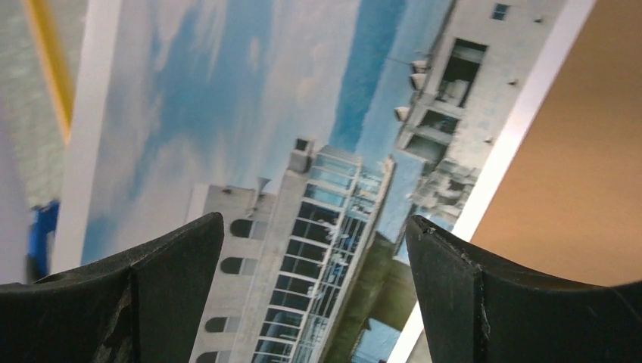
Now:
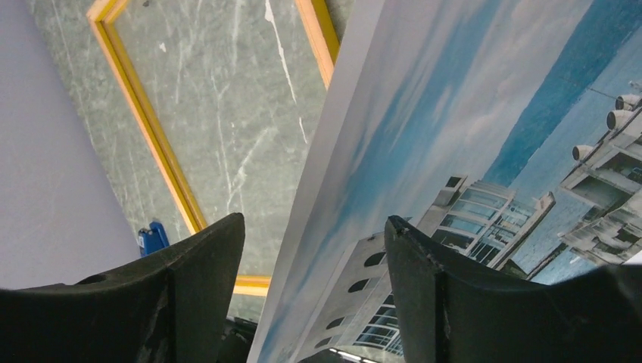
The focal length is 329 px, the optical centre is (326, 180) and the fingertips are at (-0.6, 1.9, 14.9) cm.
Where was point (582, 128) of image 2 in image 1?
[395, 92]
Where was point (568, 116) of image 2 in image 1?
[381, 82]
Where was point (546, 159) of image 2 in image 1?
[376, 123]
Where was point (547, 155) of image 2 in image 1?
[376, 119]
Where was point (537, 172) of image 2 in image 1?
[374, 135]
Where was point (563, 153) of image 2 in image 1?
[388, 115]
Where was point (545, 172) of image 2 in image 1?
[379, 135]
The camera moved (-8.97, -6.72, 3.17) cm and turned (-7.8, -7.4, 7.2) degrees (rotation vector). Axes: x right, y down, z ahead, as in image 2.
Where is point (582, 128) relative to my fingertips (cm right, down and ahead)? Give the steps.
Same point in image 1: (395, 92)
Lens distortion: small
Corrected for the turn = (395, 92) rotated by (7.8, 7.4, -7.2) degrees = (430, 26)
Parallax in x = 430 − 582 = -152 px
Pixels from centre = 430 − 326 = 104 px
Depth = (focal length × move right − pixels from centre × move ahead) ÷ parallax = (329 × (-8.97) − 104 × 3.17) ÷ (-152) = (-2951.13 − 329.68) ÷ (-152) = -3280.81 ÷ (-152) = 21.6 cm
Right of the camera ≈ 17.0 cm
Down from the camera ≈ -3.4 cm
From the fingertips = (right, down, depth) − fingertips = (17.0, -3.4, 21.6) − (-0.6, 1.9, 14.9) = (17.6, -5.3, 6.7) cm
If I closed now, would that point be between the fingertips? no
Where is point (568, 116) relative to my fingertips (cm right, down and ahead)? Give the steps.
Same point in image 1: (381, 82)
Lens distortion: small
Corrected for the turn = (381, 82) rotated by (7.8, 7.4, -7.2) degrees = (413, 18)
Parallax in x = 413 − 568 = -155 px
Pixels from centre = 413 − 326 = 87 px
Depth = (focal length × move right − pixels from centre × move ahead) ÷ parallax = (329 × (-8.97) − 87 × 3.17) ÷ (-155) = (-2951.13 − 275.79) ÷ (-155) = -3226.92 ÷ (-155) = 20.8 cm
Right of the camera ≈ 15.5 cm
Down from the camera ≈ -4.1 cm
From the fingertips = (right, down, depth) − fingertips = (15.5, -4.1, 20.8) − (-0.6, 1.9, 14.9) = (16.1, -6.0, 5.9) cm
If I closed now, would that point be between the fingertips? no
